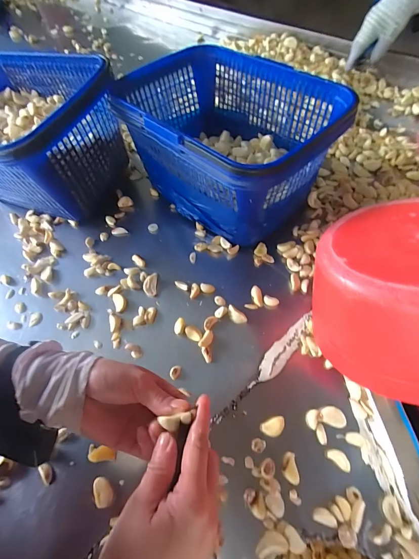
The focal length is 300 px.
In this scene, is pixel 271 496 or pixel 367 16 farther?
pixel 367 16

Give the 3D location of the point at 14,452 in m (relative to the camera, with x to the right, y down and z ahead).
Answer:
(-0.186, 0.165, 0.283)

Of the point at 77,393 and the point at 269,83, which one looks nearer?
the point at 77,393

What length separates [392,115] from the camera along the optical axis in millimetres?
650

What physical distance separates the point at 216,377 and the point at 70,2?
1757 mm

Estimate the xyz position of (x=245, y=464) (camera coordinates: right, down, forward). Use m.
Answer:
(0.041, 0.208, 0.334)

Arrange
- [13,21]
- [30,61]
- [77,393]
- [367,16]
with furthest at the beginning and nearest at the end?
[13,21] > [367,16] > [30,61] > [77,393]

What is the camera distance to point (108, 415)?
10.54 inches

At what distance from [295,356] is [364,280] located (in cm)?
16.1

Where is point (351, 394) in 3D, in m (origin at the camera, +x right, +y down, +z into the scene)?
(0.176, 0.141, 0.365)

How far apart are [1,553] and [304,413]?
0.352 metres

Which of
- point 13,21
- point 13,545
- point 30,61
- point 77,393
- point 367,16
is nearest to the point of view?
point 77,393

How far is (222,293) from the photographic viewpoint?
439 mm

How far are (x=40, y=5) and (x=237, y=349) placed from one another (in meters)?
1.824

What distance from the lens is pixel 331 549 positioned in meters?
0.380

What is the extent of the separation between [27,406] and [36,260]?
1.027ft

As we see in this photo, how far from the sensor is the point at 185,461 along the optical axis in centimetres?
22.9

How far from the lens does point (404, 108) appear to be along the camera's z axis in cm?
65.1

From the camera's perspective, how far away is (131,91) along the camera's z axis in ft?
1.603

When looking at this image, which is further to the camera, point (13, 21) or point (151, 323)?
point (13, 21)

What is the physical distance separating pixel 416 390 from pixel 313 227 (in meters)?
0.282

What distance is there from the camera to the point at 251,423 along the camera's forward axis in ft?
1.164

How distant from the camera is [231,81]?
0.554 metres
